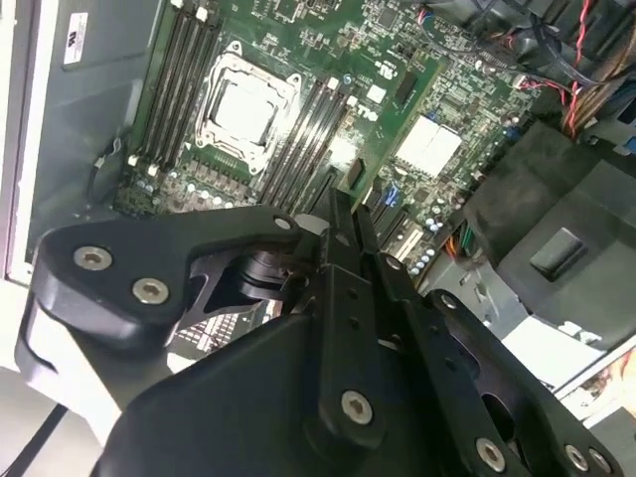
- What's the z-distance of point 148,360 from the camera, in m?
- 0.070m, roughly.
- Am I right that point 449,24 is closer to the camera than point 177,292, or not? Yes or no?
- No
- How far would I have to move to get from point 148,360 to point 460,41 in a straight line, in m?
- Around 0.334m, point to point.
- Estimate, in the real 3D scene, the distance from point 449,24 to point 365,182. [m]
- About 0.223m apart.
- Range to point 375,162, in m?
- It's 0.163m away.
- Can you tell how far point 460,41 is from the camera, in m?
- Depth: 0.312m.
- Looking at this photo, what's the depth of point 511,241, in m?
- Looks like 0.277m.
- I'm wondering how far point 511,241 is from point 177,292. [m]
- About 0.261m apart.
